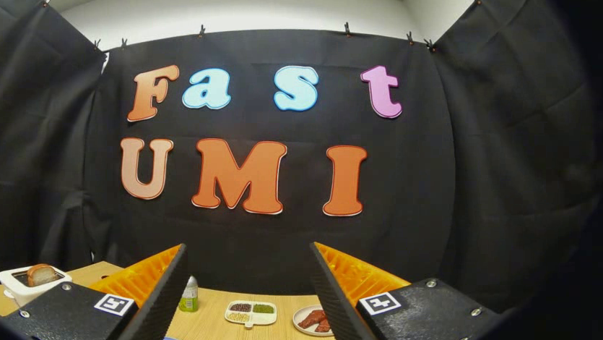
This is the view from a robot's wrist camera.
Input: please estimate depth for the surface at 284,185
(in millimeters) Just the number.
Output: 914
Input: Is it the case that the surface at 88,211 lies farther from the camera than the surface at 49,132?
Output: yes
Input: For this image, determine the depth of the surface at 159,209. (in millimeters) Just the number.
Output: 888
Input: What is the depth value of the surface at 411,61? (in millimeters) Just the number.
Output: 1098
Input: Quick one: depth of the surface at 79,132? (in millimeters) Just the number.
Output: 846
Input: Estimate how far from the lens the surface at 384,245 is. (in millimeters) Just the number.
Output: 915
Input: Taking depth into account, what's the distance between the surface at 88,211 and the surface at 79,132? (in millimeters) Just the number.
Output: 509
